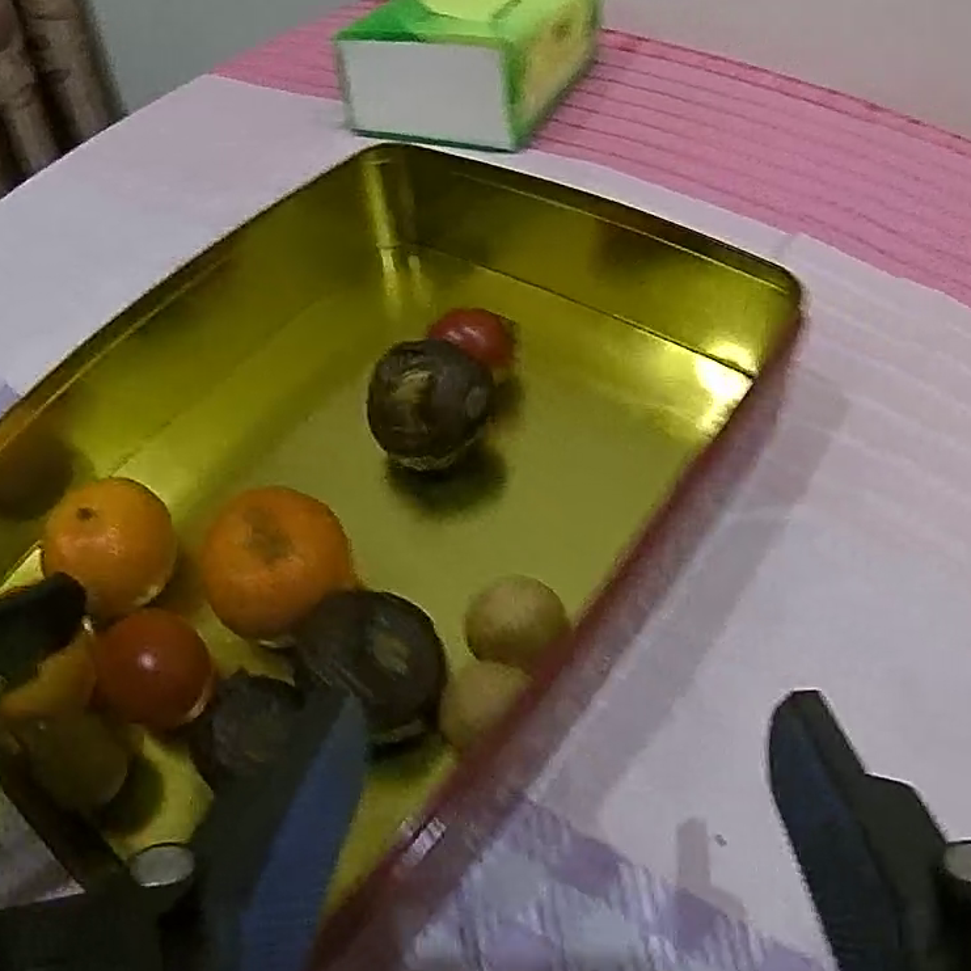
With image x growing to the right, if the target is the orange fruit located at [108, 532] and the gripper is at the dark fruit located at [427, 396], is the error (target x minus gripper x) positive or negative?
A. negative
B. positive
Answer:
A.
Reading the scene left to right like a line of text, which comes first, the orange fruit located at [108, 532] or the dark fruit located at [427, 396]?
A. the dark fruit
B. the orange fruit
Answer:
B.
